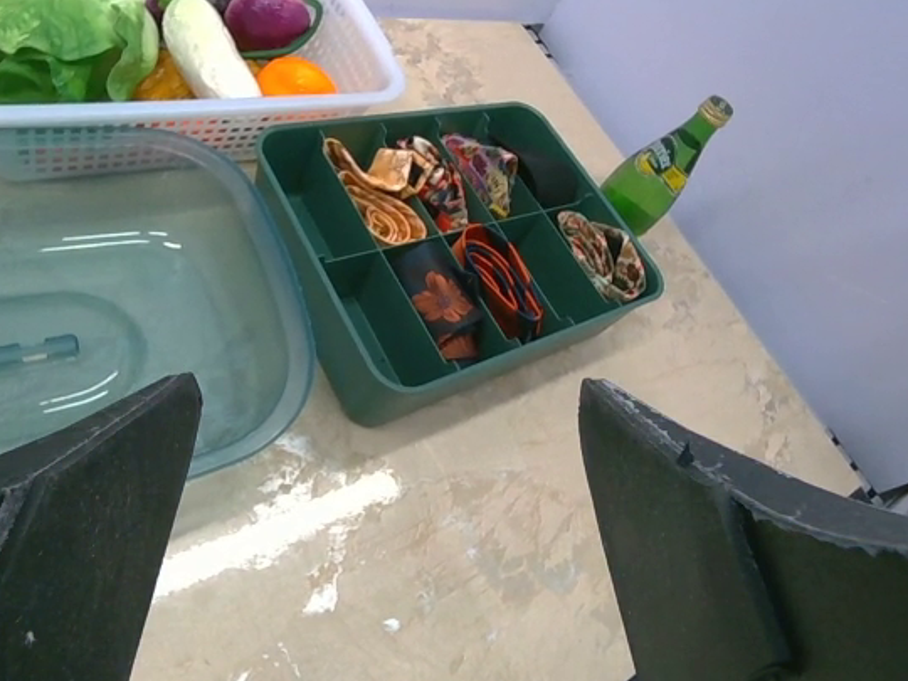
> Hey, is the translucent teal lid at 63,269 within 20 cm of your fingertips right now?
no
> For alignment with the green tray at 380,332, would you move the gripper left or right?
left
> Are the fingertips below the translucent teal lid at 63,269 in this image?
yes
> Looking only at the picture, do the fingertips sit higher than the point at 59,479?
yes
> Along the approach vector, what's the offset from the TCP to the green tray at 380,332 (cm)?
23.9 cm
